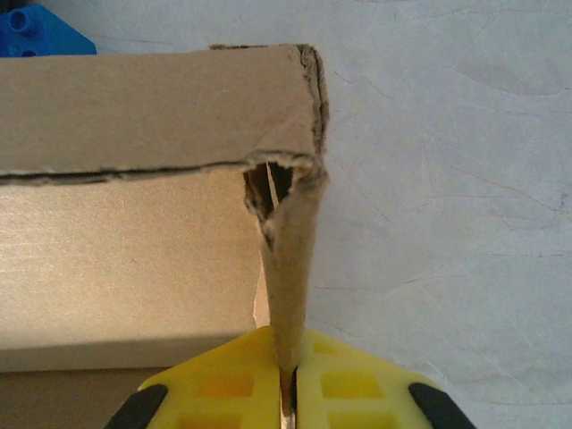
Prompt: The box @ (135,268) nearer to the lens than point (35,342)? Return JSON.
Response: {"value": true}

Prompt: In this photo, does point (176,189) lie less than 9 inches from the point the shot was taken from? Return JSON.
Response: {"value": true}

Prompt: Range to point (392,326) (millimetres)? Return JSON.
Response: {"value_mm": 179}

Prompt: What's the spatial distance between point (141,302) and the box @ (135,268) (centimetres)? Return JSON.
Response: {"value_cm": 1.9}

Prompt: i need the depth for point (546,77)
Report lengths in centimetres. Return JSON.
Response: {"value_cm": 16.8}

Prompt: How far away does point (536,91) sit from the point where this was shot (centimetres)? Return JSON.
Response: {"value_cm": 16.9}

